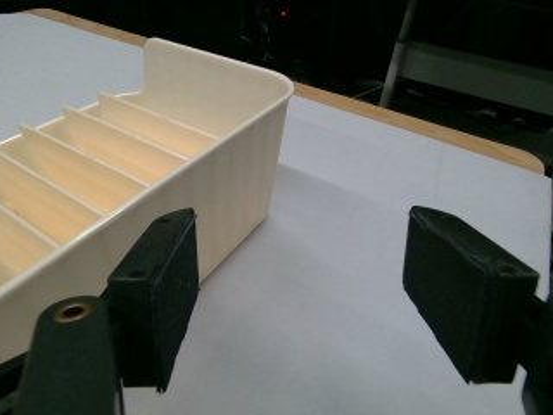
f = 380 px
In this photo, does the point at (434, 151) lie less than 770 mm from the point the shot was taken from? Yes.
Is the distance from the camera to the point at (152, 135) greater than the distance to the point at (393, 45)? No.
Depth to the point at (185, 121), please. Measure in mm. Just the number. 262
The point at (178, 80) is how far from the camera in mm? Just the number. 251
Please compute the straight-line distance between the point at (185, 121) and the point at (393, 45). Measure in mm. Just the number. 1818
